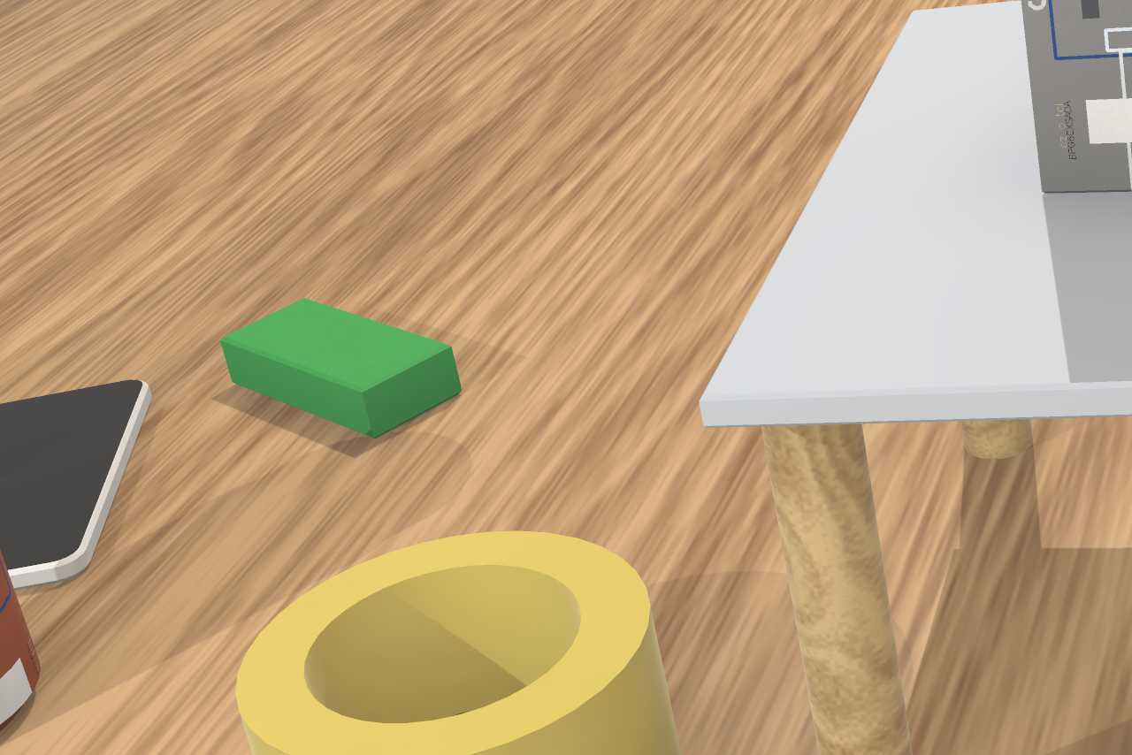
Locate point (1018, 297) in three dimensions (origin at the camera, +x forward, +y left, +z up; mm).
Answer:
(469, -100, 18)

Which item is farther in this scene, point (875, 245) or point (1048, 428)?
point (1048, 428)

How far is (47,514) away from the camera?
2.571 feet

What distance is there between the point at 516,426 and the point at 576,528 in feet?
0.291

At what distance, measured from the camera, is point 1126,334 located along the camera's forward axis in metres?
0.442

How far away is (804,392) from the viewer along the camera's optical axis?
0.447m

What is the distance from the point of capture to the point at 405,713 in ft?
2.027

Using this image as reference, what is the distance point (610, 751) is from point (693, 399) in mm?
261

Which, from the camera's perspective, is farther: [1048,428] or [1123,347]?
[1048,428]

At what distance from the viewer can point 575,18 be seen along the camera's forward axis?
4.227ft

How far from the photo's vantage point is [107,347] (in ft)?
3.104

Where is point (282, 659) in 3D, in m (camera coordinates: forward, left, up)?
(0.578, 0.077, -0.076)

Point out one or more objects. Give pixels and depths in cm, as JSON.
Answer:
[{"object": "block", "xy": [342, 366], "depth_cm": 81.9}]

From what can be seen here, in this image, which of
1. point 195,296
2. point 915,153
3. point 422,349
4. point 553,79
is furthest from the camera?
point 553,79

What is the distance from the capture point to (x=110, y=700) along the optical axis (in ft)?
2.200

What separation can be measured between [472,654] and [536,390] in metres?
0.214

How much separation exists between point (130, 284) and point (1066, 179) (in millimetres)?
599

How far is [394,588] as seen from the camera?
23.78 inches
